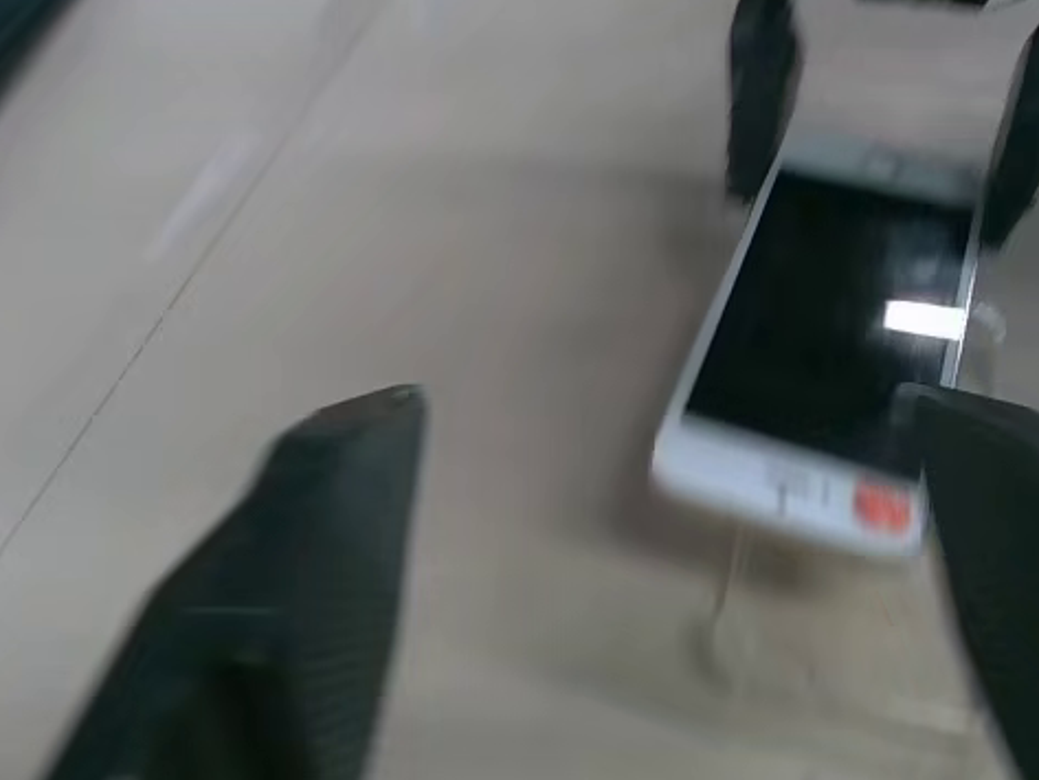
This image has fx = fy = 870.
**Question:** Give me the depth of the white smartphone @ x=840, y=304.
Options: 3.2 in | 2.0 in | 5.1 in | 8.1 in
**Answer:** 8.1 in

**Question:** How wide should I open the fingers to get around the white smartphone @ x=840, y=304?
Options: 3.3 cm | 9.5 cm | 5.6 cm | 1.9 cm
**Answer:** 5.6 cm

